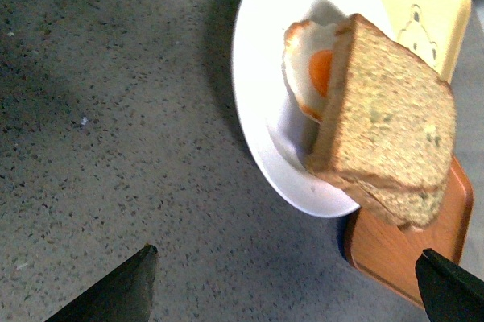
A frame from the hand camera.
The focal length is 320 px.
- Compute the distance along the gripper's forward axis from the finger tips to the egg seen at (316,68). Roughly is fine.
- 7 inches
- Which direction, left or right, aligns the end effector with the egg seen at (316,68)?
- right
